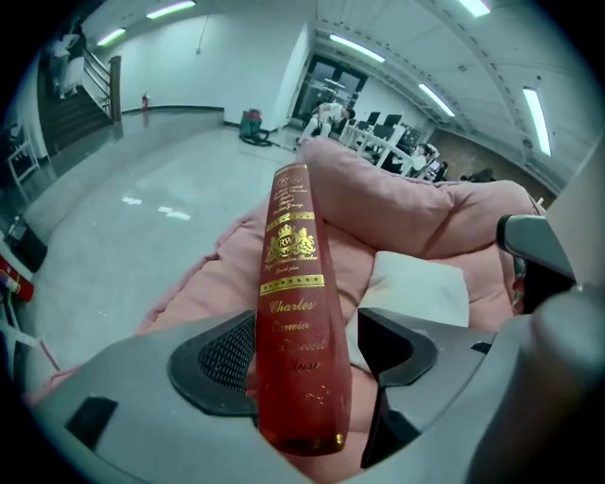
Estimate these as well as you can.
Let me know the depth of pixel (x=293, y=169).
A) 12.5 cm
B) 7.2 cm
A
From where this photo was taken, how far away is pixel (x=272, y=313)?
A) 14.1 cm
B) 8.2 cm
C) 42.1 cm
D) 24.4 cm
B
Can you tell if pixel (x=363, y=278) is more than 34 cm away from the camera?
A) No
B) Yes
A
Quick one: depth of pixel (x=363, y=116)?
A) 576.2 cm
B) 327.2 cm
B
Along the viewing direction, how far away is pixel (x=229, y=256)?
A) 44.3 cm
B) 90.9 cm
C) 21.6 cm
C
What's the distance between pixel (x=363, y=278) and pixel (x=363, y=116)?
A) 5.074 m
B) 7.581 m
A
